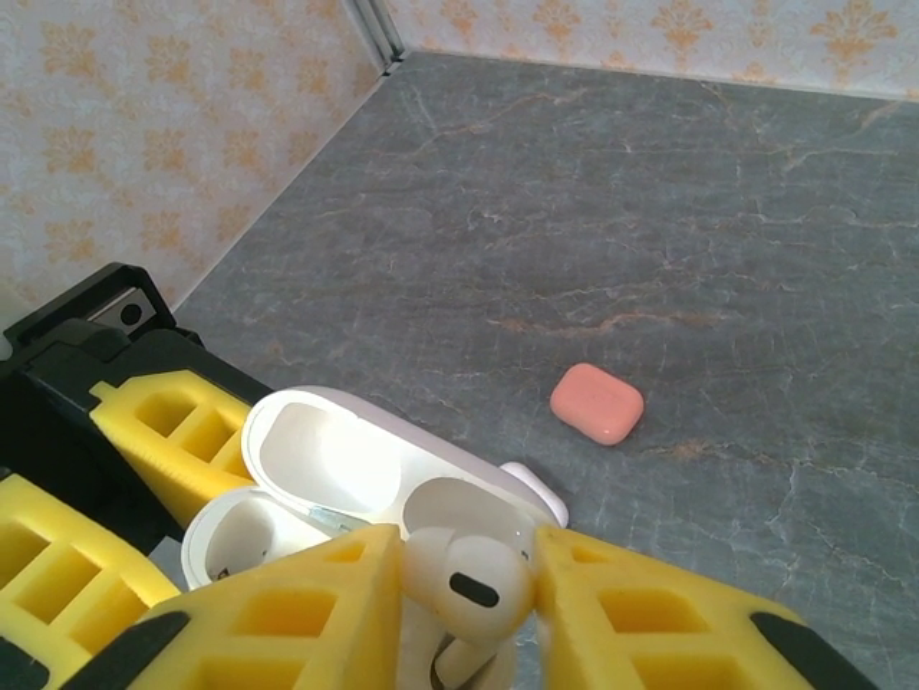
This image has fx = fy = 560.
(1) Jaw opening for the salmon-pink case in centimeters?
Solution: 5.9
(2) What's the camera's distance to the salmon-pink case in centimeters?
Solution: 37.8
(3) How far off is the white earbud from whoever took this picture in centimeters?
Solution: 8.3
